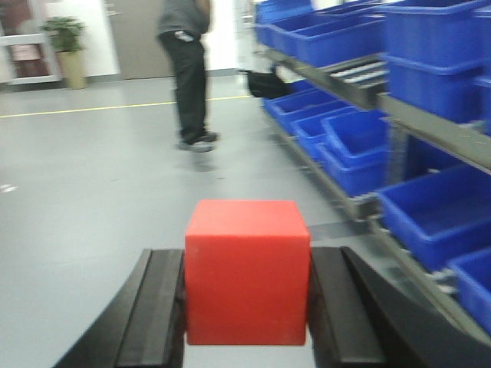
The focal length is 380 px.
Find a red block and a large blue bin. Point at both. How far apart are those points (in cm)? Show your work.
Red block: pixel (248, 253), depth ≈ 10.4 cm
Large blue bin: pixel (437, 214), depth ≈ 149.9 cm
Offset in the image plane ≈ 76.9 cm
Depth offset = 149.9 - 10.4 = 139.5 cm
Distance = sqrt(offset in the image plane^2 + depth offset^2) = sqrt(76.9^2 + 139.5^2) = 159.3 cm
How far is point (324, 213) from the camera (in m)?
2.032
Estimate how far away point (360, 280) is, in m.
0.096
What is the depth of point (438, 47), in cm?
104.3
